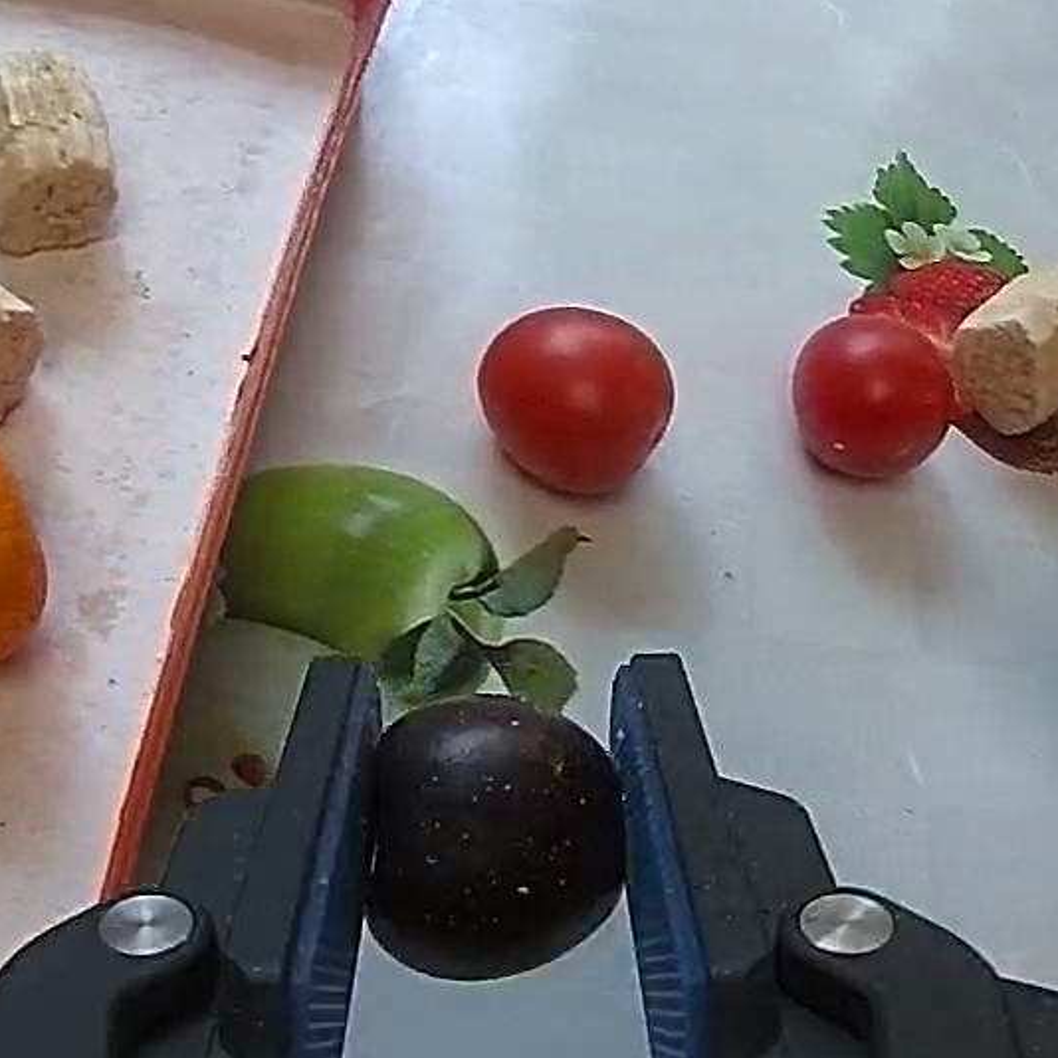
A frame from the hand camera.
> Suppose the image is rotated 180 degrees. Which of the dark round plum or the red tomato seen at (577, 387) would end up nearer the top edge?
The dark round plum
> Relative to the red tomato seen at (577, 387), does the dark round plum belong to the background or the foreground of the shot?
The foreground
